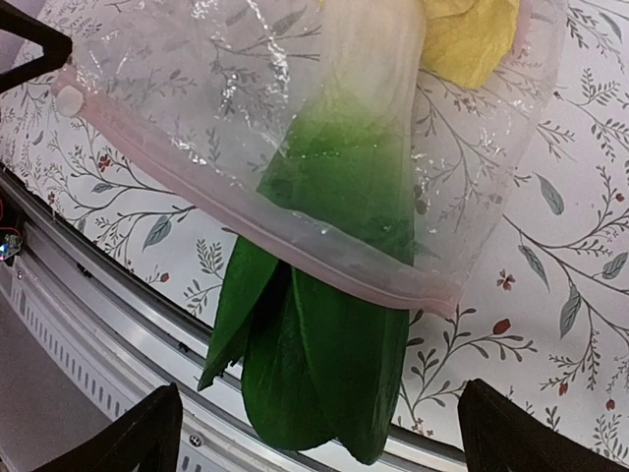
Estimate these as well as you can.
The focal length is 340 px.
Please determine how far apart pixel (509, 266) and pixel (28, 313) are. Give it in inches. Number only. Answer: 17.4
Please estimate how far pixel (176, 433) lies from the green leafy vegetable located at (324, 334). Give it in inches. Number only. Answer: 2.3
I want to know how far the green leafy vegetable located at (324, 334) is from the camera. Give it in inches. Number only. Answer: 3.9
